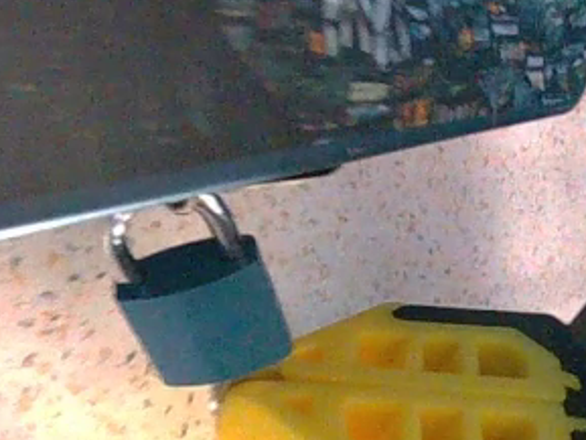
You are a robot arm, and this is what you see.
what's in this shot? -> A blue-grey padlock with a silver shackle by the edge of a dark, glossy panel, over a speckled pale surface, with a ridged yellow piece at the lower right.
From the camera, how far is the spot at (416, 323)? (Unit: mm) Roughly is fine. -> 165 millimeters
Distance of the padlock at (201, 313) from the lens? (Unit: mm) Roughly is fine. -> 126 millimeters
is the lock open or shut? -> looks shut
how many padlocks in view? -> just one
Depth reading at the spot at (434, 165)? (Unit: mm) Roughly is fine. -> 254 millimeters
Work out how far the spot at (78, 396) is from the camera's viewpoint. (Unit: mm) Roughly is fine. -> 157 millimeters
